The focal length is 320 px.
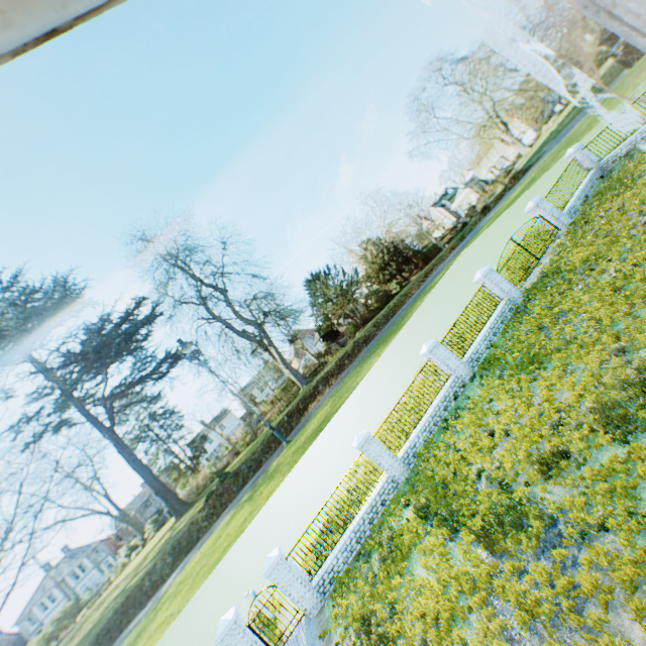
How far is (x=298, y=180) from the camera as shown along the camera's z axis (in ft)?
201

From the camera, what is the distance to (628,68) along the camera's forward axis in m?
43.2

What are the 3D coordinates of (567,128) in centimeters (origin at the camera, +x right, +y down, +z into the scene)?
(3716, -2950, 4903)

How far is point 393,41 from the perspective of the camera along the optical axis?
49906 mm

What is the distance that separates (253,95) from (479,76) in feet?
118

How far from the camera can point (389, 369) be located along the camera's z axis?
3603cm

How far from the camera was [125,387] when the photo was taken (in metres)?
60.9

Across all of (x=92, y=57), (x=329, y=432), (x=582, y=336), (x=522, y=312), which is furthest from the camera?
(x=92, y=57)

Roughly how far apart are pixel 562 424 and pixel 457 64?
201ft

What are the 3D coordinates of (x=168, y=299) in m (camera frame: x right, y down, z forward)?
(-30.21, -4.62, 62.97)

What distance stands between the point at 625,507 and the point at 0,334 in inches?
2863

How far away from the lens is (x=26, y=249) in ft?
170

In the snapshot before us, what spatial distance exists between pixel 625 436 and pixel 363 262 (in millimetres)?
62086

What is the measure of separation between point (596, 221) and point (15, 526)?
259 feet

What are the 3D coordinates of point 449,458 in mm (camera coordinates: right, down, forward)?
(4354, 4666, 11102)

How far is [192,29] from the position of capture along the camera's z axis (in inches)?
1886

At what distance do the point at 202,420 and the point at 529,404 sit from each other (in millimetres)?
65977

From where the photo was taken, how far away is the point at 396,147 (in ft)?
189

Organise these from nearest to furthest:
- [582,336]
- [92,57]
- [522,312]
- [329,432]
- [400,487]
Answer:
1. [582,336]
2. [400,487]
3. [522,312]
4. [329,432]
5. [92,57]

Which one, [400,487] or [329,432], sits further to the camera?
[329,432]

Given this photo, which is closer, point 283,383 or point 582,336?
point 582,336

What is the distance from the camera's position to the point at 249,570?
24.9 metres

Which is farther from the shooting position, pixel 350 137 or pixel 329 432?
pixel 350 137
